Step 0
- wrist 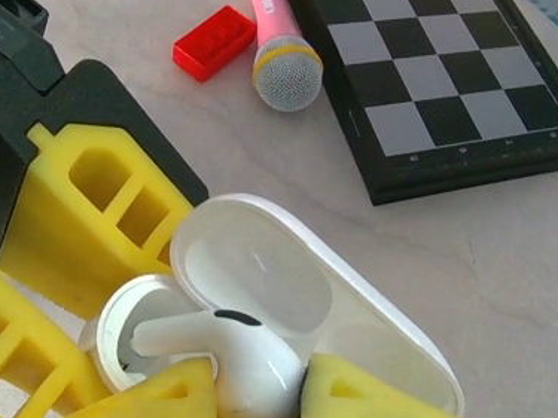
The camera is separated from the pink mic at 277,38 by 42.2 cm.
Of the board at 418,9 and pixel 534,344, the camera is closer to pixel 534,344.
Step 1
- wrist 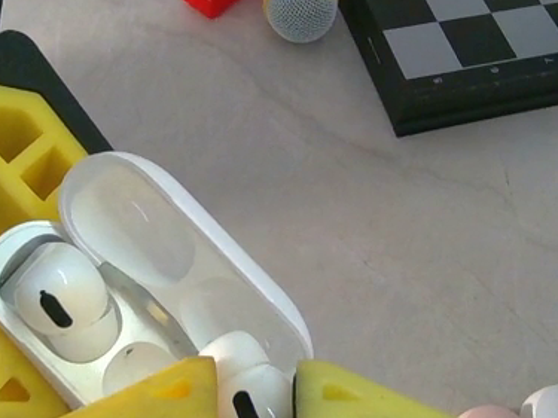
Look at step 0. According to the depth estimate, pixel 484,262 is 42.5 cm from the camera.
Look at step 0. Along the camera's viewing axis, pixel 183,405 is 7.6 cm out.
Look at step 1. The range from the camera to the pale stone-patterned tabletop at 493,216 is 37.4 cm.
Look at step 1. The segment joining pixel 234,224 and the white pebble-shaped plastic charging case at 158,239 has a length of 24.2 cm.
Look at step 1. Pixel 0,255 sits 10.6 cm from the camera.
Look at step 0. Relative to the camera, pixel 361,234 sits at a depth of 41.4 cm.
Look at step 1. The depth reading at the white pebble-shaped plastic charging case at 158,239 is 11.1 cm.
